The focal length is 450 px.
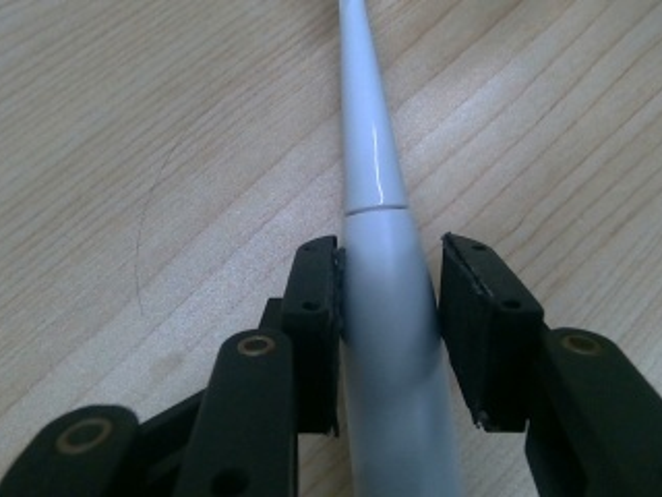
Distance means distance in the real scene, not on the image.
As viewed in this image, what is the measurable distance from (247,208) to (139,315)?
4.0cm

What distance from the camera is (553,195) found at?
0.394ft

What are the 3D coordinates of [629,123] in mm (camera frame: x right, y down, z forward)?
(83, -35, 121)

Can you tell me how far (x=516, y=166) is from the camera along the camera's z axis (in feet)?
0.397

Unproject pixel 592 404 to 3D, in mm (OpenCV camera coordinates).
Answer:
(34, 20, 56)

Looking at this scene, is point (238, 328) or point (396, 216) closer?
point (396, 216)

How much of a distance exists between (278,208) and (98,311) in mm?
55

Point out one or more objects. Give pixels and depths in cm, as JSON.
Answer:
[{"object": "handle", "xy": [392, 311], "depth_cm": 8.9}]

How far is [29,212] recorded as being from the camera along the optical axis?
0.123m

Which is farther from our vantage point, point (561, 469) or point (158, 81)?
point (158, 81)

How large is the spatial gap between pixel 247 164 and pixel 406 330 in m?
0.064

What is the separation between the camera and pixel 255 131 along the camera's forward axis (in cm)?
12.3

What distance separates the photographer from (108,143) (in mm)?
124

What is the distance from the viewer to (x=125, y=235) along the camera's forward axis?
122mm

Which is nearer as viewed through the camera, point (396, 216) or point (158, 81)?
point (396, 216)

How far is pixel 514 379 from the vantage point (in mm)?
74

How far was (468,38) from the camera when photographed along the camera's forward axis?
4.87 inches

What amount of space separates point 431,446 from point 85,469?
0.191 ft
